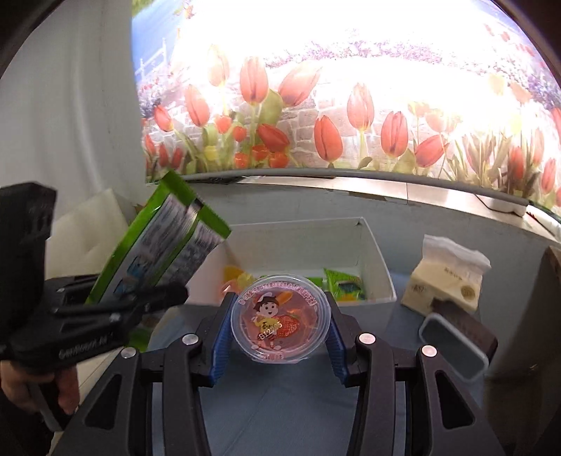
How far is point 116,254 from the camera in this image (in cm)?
12.0

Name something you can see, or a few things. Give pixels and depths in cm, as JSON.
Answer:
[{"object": "white box", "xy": [382, 273], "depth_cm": 26.6}, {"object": "jelly cup", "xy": [281, 319], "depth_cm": 9.8}]

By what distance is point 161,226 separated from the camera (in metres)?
0.131

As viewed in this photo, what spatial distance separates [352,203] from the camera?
0.482m

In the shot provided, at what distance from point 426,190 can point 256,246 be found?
437 mm

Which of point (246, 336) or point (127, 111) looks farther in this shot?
point (127, 111)

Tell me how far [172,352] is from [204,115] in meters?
0.604

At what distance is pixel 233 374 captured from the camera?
277 mm

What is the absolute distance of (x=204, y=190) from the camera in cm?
72.6

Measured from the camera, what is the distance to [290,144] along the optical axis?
0.455 metres

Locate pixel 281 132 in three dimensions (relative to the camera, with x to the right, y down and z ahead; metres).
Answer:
(0.010, -0.250, 0.447)

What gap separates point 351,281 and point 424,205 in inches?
9.52

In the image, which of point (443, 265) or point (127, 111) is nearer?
point (443, 265)

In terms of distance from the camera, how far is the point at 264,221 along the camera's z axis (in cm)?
65.3

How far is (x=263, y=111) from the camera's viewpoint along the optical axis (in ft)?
1.417

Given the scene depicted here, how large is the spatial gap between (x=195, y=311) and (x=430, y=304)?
0.361m

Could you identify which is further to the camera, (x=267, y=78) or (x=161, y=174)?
(x=161, y=174)

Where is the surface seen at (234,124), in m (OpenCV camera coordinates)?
(-0.107, -0.299, 0.482)
